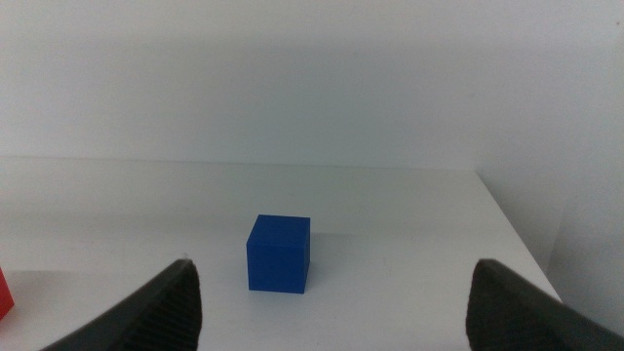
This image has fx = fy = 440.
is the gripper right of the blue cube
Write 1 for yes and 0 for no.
1

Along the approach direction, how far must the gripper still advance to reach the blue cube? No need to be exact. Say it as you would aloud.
Twenty-three centimetres

